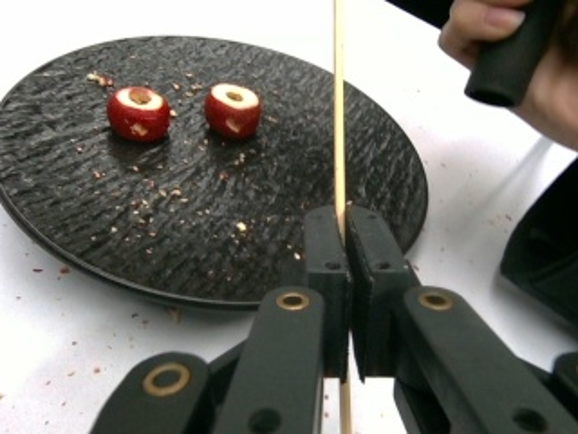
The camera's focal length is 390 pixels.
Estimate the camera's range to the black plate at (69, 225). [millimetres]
144 mm.
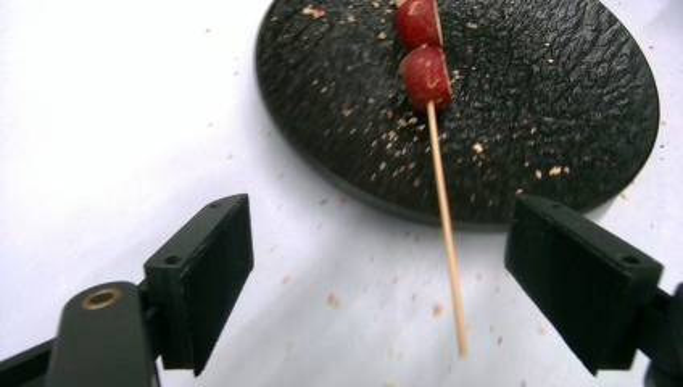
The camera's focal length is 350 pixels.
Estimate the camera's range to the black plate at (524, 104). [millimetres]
187 mm.
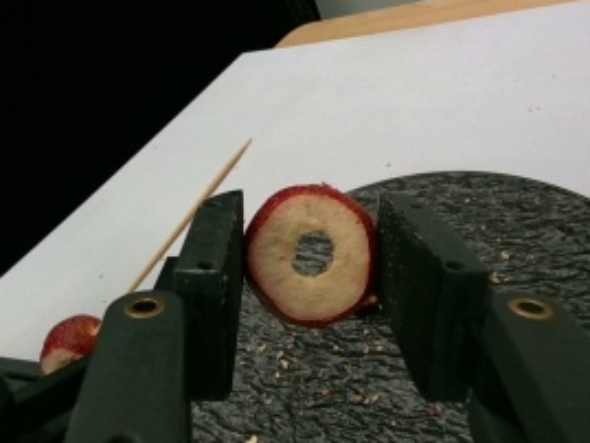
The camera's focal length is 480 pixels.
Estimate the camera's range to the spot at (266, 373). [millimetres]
213 mm.
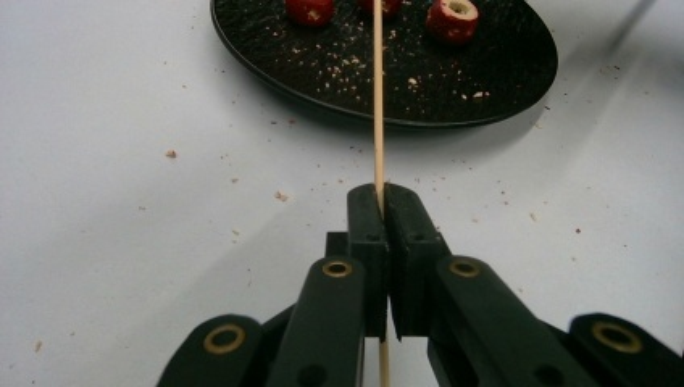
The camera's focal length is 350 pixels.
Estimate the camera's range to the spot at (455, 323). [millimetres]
60 mm.
